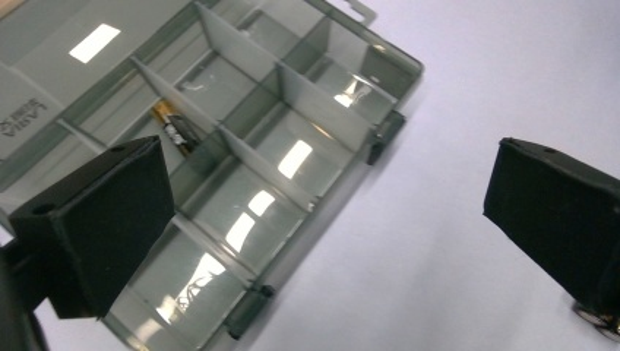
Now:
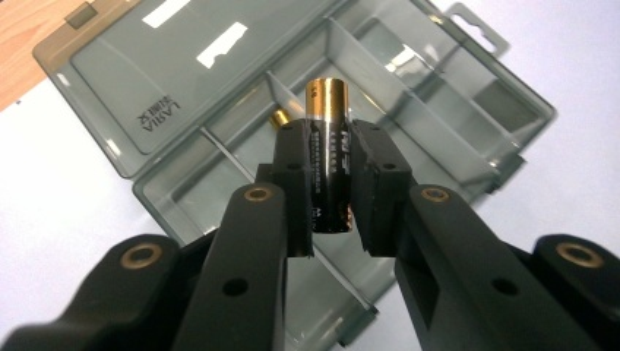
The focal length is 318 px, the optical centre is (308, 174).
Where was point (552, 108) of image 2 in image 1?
[419, 64]
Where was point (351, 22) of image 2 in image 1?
[235, 15]
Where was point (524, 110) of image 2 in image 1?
[400, 72]
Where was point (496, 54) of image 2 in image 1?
[365, 23]
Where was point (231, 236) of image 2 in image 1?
on the gripper
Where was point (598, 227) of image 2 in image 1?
hidden
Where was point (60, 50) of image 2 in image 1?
out of view
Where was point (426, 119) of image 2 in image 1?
[304, 89]
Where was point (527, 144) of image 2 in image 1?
[403, 100]
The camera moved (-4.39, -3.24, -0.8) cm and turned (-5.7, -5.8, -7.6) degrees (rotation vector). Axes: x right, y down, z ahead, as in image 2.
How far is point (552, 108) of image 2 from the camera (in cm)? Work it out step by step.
Match in image 1: (419, 64)
Lens distortion: small
With the camera's turn undone = (419, 64) rotated by (5.7, 5.8, 7.6) degrees = (479, 41)
Disparity in x = 479 - 552 = -73 px
Pixels from centre = 479 - 308 = 171 px
Depth = (focal length · move right - pixels from centre · move ahead) / disparity = (318 · (-4.39) - 171 · (-0.8)) / (-73) = (-1396.02 - (-136.8)) / (-73) = -1259.22 / (-73) = 17.2 cm
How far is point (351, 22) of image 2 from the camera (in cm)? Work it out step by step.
Match in image 1: (235, 15)
Lens distortion: small
With the camera's turn undone = (235, 15) rotated by (5.7, 5.8, 7.6) degrees = (289, -31)
Disparity in x = 289 - 351 = -62 px
Pixels from centre = 289 - 308 = -19 px
Depth = (focal length · move right - pixels from centre · move ahead) / disparity = (318 · (-4.39) - (-19) · (-0.8)) / (-62) = (-1396.02 - 15.2) / (-62) = -1411.22 / (-62) = 22.8 cm
